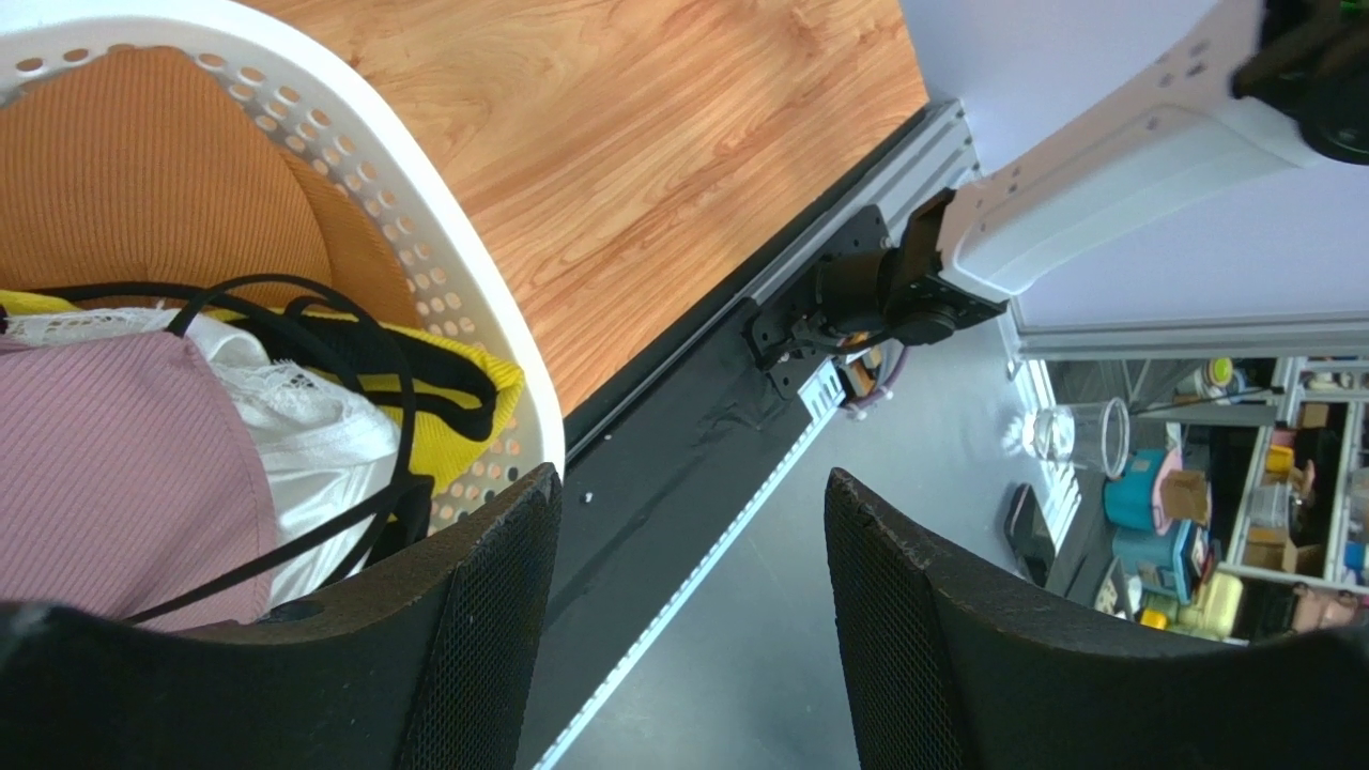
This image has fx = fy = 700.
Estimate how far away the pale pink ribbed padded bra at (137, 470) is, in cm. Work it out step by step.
Actual size ≈ 7.4 cm
Edge pixels: (137, 335), (137, 611)
Apparent size = 611 − 335 = 276 px
Distance from the camera = focal length × actual size ÷ apparent size = 700 × 7.4 ÷ 276 = 18.8 cm
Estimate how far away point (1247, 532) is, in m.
3.58
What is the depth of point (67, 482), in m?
0.17
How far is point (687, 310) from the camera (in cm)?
47.2
